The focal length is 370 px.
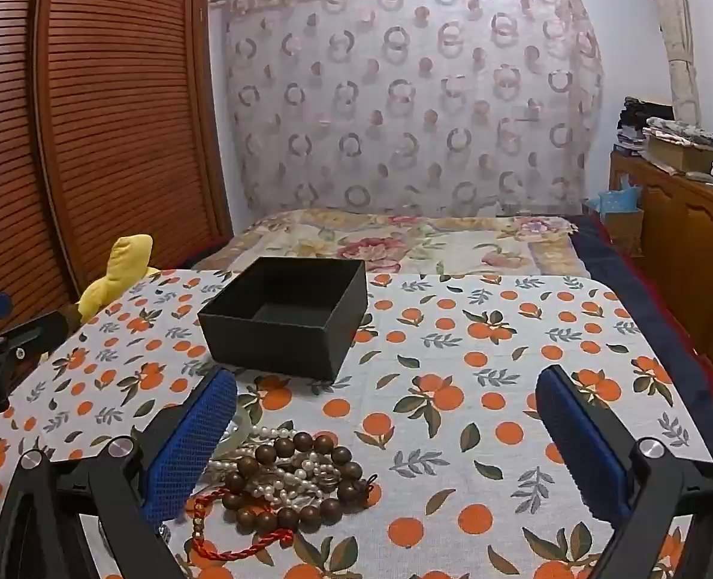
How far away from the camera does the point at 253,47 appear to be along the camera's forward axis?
74.94 inches

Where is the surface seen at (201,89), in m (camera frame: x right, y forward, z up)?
(-0.639, 1.229, 0.785)

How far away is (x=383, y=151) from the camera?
6.855 ft

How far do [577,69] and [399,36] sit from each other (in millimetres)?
1062

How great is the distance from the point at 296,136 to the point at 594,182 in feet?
6.234

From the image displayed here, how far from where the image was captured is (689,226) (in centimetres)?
106.2

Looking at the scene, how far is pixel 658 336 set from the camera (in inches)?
25.68

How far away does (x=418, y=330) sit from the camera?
365 mm

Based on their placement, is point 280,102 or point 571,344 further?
point 280,102

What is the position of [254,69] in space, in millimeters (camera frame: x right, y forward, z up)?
(-676, 1972, 1374)

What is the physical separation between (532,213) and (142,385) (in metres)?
2.225

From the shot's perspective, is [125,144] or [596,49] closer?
[125,144]

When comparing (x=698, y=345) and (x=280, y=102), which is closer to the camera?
(x=698, y=345)

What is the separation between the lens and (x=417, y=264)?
1.159 meters

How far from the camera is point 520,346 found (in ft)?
1.050

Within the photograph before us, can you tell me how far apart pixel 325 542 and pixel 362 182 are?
7.146ft

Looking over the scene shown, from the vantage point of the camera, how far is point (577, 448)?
74 millimetres
